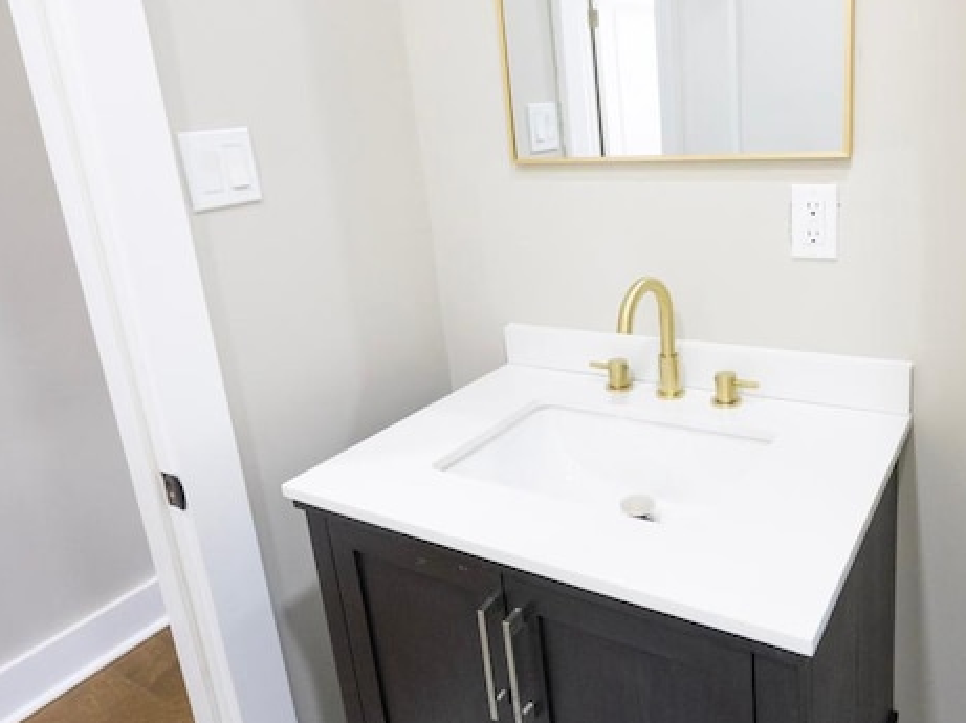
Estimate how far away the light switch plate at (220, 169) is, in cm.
121.0
